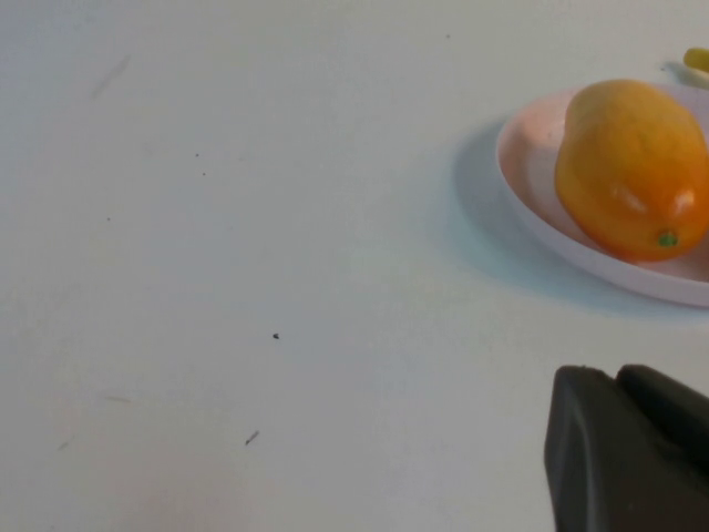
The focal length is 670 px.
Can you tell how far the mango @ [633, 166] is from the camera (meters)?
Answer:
That's 0.284 meters.
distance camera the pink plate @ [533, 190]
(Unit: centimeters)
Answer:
36.1 centimeters from the camera.
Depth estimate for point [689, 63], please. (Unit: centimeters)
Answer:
Depth: 45.7 centimeters.
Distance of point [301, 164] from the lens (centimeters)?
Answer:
Around 39.0 centimeters.
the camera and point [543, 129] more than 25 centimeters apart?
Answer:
yep
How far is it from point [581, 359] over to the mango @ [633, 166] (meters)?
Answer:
Around 0.084 meters.
